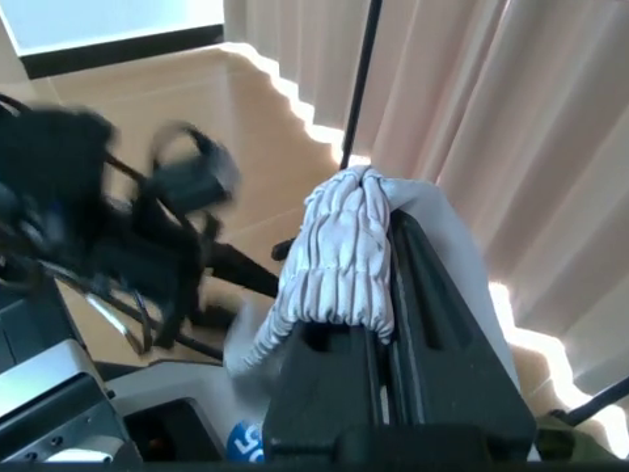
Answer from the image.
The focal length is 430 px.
measured depth of the spot at [455, 58]: 97.4 cm
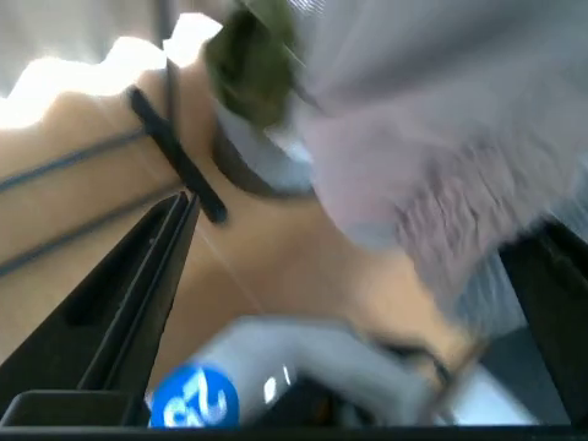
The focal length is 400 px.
measured depth of the spot at [245, 162]: 83.4 cm
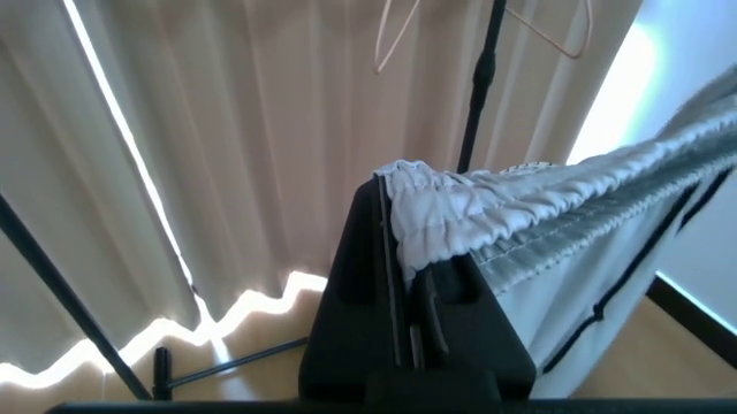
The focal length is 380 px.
measured depth of the spot at [609, 60]: 120.1 cm
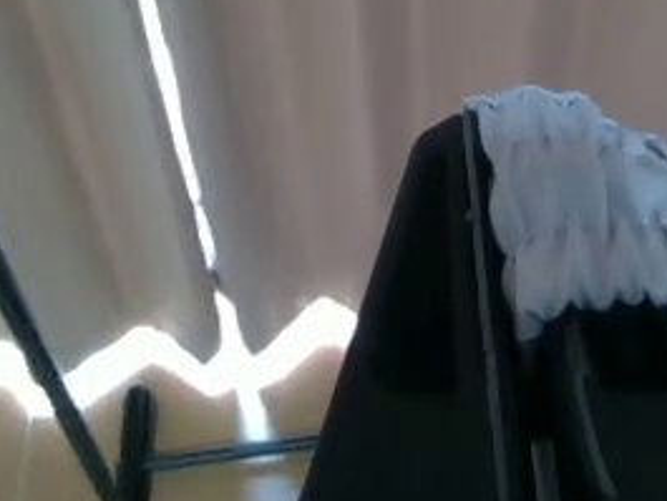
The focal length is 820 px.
measured depth of the spot at [275, 293]: 125.6 cm
